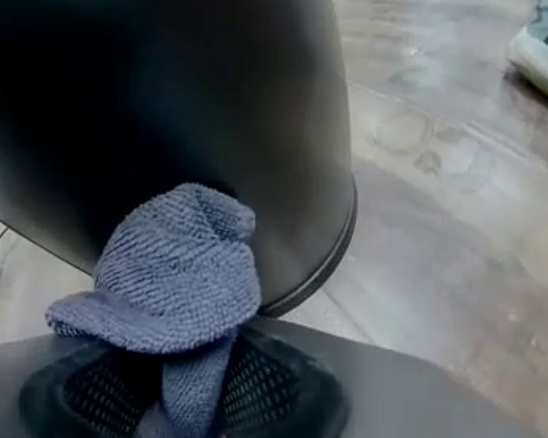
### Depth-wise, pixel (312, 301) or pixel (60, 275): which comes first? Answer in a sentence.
Comparing how far pixel (312, 301) and pixel (60, 275) are from the camera, the nearer is pixel (312, 301).

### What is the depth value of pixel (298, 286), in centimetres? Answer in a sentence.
As far as I can tell, pixel (298, 286) is 15.1cm from the camera.

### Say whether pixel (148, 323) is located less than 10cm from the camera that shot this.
yes

